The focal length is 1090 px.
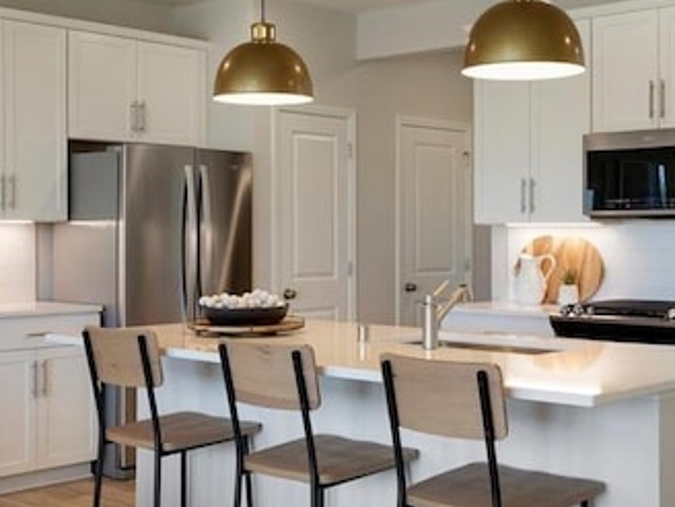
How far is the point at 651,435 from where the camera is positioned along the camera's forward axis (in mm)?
2889

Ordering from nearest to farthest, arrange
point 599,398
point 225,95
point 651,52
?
1. point 599,398
2. point 225,95
3. point 651,52

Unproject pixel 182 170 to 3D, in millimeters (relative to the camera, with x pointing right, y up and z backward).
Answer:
(-840, 451, -5919)

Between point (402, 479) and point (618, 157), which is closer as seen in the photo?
point (402, 479)

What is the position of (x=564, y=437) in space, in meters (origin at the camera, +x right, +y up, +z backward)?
(0.65, -0.53, -3.09)

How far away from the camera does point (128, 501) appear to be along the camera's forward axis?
17.1ft

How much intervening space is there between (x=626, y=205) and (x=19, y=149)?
10.3 ft

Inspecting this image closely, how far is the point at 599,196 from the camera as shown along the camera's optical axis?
5.47 meters

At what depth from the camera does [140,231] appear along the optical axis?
573cm

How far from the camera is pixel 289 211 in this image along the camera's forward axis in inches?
265

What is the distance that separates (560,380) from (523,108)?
3200mm

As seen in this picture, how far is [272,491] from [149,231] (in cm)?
221

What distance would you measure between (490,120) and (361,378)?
3088mm

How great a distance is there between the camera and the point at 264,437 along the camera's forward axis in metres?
3.97

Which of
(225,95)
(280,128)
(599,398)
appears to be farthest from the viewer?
(280,128)

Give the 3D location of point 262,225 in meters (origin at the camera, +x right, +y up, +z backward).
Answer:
(-0.45, 0.17, -6.57)

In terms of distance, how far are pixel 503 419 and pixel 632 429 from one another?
469 mm

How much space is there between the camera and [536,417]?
3168 mm

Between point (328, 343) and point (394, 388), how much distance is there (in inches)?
38.4

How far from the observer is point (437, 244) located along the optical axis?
7788 mm

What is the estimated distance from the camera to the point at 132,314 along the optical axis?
5676 millimetres

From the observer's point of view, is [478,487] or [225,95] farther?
[225,95]
